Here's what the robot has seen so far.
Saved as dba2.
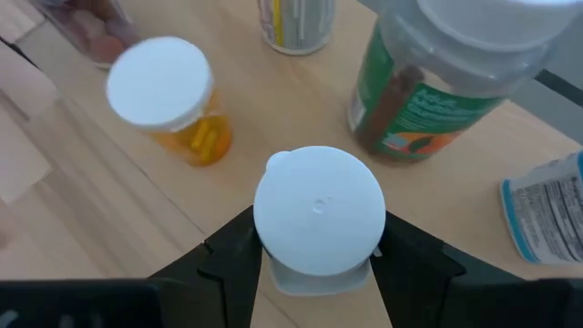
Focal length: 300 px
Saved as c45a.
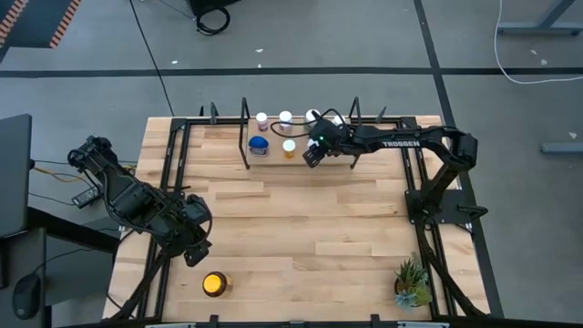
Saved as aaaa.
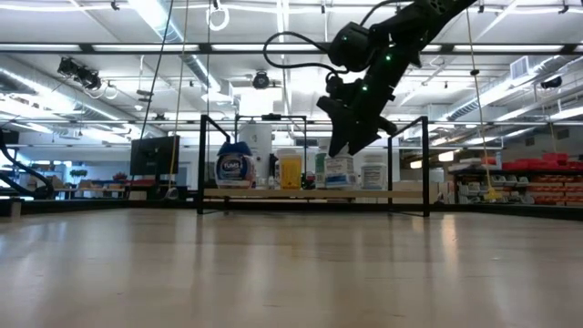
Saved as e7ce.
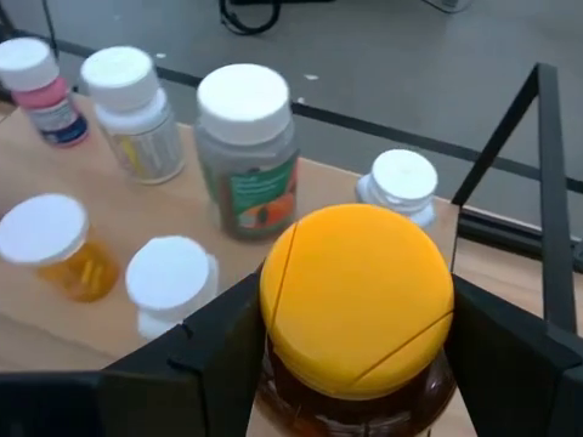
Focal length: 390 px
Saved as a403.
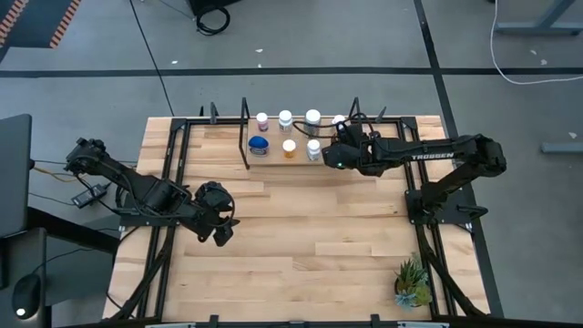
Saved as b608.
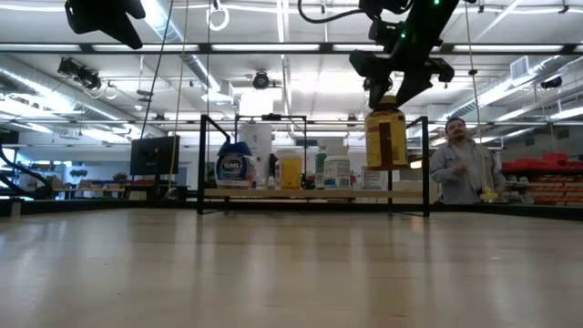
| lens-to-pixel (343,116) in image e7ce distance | 66 inches |
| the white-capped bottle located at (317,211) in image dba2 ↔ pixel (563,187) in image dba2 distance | 5 inches |
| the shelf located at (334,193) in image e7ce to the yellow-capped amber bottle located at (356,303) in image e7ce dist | 10 inches |
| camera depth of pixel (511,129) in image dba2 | 7 inches |
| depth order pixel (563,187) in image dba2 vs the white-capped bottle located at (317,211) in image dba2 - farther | Pixel (563,187) in image dba2 |
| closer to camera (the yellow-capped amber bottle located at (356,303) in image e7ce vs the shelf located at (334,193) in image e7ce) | The yellow-capped amber bottle |
